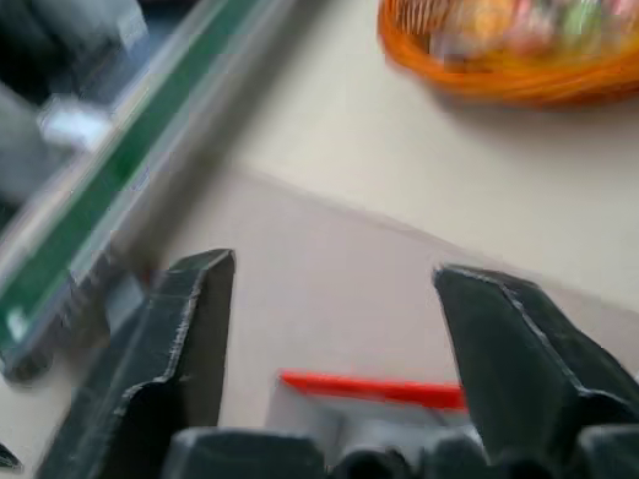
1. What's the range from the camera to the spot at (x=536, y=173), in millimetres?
328
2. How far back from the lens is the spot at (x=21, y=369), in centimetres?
36.0
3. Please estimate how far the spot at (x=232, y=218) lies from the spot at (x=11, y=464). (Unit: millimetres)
267
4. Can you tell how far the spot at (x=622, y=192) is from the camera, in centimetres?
29.5
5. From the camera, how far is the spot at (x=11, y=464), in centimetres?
19.7
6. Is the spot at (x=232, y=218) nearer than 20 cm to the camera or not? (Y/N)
N
